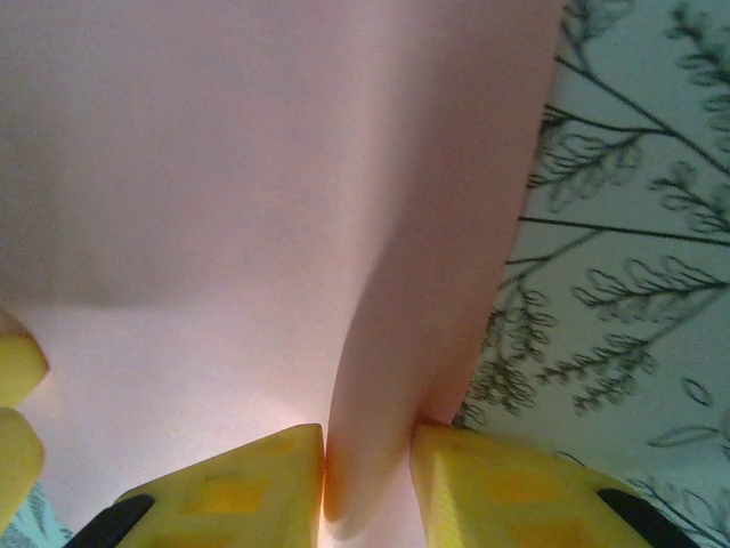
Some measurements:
* **the spot at (355, 212) to the spot at (560, 40) straight line (centimeters):** 4.0
* **depth to the spot at (170, 40) (centimeters):** 8.3
* **camera depth of the spot at (550, 250) (centimeters):** 6.7
* **depth to the spot at (543, 427) (centimeters):** 7.8
* **distant one of the spot at (236, 115), the spot at (560, 40):** spot at (236, 115)
* **lens-to-spot at (510, 134) distance (centimeters):** 6.4
* **the spot at (355, 212) depth (centimeters):** 7.9
